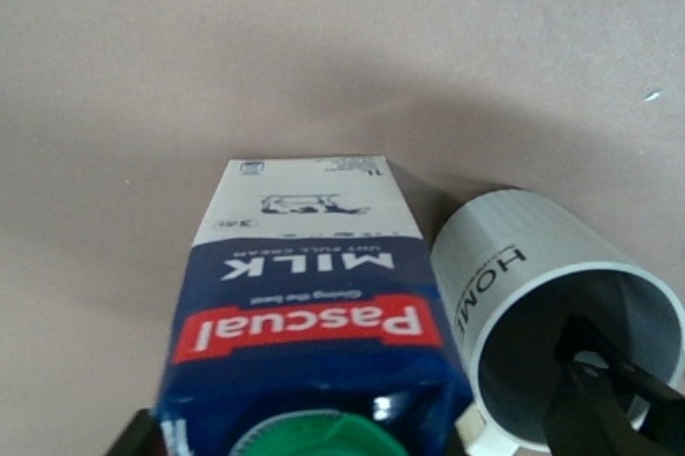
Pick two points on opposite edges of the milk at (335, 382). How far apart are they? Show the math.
True span ≈ 6.0 cm
Edge pixels: (161, 382), (465, 382)
Span in the image = 465 - 161 = 304 px
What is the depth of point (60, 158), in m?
0.288
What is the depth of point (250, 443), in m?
0.122
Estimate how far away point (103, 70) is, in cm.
27.6
